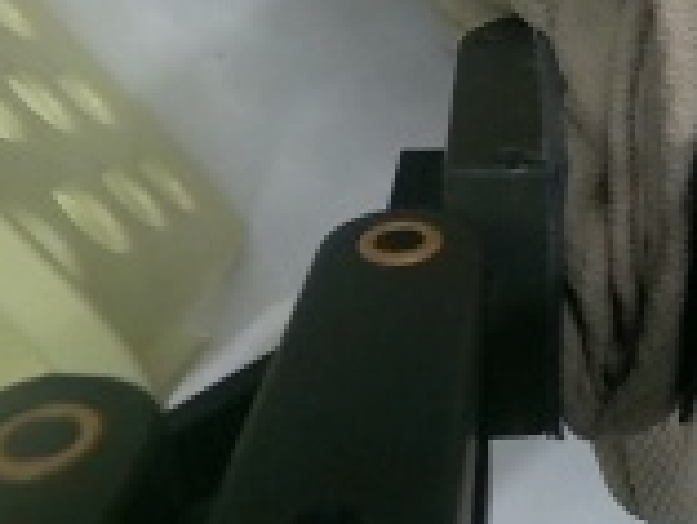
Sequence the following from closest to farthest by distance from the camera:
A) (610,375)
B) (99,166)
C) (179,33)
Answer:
1. (610,375)
2. (99,166)
3. (179,33)

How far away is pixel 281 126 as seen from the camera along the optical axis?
6.20 inches

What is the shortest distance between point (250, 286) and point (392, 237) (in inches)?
3.35

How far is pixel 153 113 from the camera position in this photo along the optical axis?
159 mm

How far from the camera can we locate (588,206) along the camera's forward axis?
0.096 meters

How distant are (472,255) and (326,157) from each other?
83 millimetres

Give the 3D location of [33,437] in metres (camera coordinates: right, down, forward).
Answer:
(-0.019, 0.011, 0.066)

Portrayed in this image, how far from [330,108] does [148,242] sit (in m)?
0.054

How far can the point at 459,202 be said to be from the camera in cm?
8.4

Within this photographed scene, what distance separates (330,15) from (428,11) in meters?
0.015

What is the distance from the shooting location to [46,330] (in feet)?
0.284

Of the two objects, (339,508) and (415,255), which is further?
(415,255)

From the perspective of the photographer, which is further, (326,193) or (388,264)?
(326,193)

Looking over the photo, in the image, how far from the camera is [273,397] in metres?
0.065

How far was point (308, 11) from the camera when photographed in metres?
0.153

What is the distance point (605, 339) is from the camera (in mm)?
96

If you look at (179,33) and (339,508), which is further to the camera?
(179,33)

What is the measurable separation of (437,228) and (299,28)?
82 mm

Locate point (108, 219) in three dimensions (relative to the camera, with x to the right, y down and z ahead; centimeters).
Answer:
(-2.5, -0.5, 11.1)

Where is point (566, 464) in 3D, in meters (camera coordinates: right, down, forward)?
(0.038, 0.035, 0.166)

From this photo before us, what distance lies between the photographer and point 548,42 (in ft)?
0.339

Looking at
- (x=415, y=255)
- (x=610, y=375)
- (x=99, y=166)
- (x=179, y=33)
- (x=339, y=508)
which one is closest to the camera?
(x=339, y=508)
